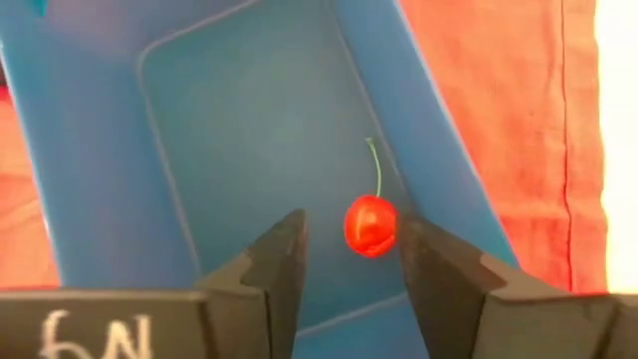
1. For a straight-on approach to the blue container at [204, 105], what lateral and vertical repositioning does the gripper need first? Answer in a sentence.
The planar move that aligns the end effector with the blue container at [204, 105] is 0.071 meters left and 0.031 meters up.
2. In gripper-forward terms, how far away is the blue container at [204, 105] from the tips? Answer in a sentence.
The fingertips would come level with the blue container at [204, 105] after a forward move of 0.079 meters.
